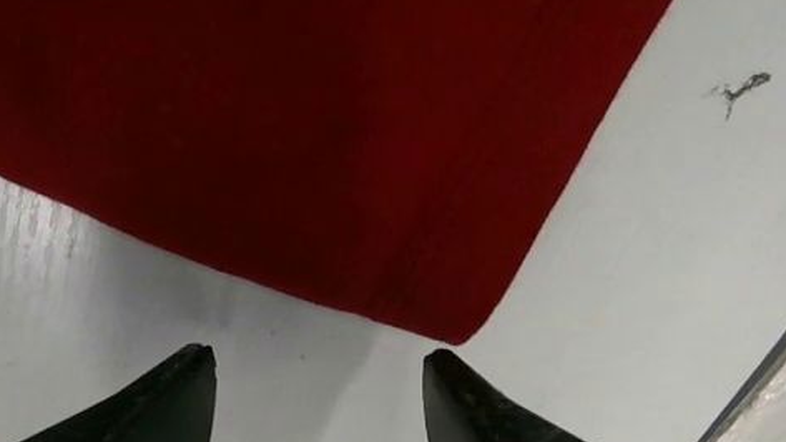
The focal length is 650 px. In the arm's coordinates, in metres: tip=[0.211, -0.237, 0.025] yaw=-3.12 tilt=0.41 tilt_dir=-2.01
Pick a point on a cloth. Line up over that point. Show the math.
Cloth: at (333, 87)
Spot straight below the gripper: (308, 317)
Error right in the image ≈ 0.005 m
Error up in the image ≈ 0.058 m
Image right, in the arm's axes = (cos(yaw), sin(yaw)) = (cos(-3.12), sin(-3.12)) = (-1.000, -0.022)
Image up, in the arm's axes = (-sin(yaw), cos(yaw)) = (0.022, -1.000)
Move = error right · image right + error up · image up = 0.005 · (-1.000, -0.022) + 0.058 · (0.022, -1.000) = (-0.004, -0.058) m
New position = tip + move = (0.211, -0.237) + (-0.004, -0.058) = (0.207, -0.295) m
Distance to move = √((-0.004)² + (-0.058)²) = 0.058 m
Lined up already (within 0.02 m)? 0.058 ≥ 0.02, so no
